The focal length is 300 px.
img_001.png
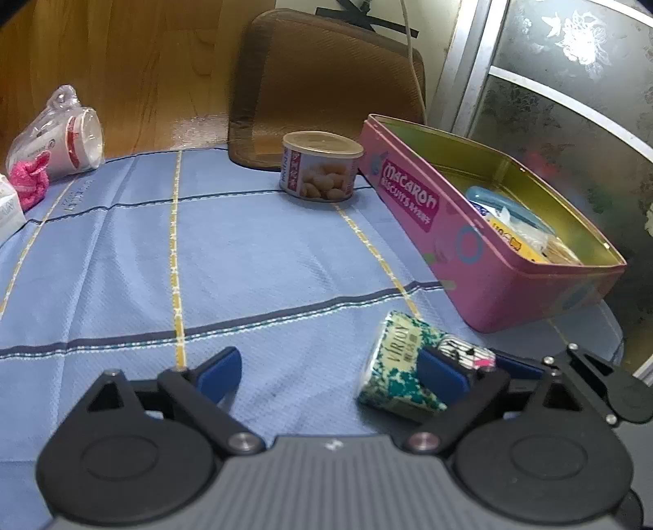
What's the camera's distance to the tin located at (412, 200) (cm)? Its depth is about 28.0 cm.
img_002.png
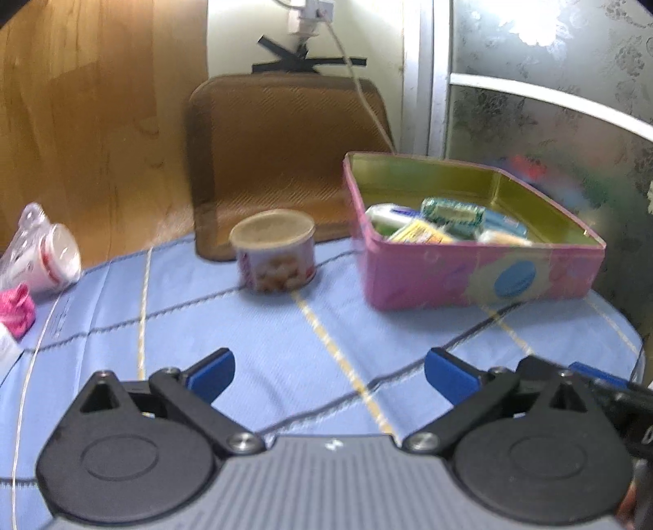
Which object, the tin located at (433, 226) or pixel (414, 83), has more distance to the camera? Pixel (414, 83), I'd say.
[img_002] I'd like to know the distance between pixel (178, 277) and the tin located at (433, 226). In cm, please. Close to 30.1 cm.
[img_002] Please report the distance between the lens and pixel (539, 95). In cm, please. 37.2 cm or so.
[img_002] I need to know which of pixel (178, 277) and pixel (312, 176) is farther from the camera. Pixel (312, 176).
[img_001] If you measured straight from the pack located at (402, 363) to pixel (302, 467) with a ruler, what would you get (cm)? My estimate is 9.7 cm.
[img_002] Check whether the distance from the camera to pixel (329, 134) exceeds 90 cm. nope
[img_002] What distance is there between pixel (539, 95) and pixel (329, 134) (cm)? It comes to 39.9 cm.
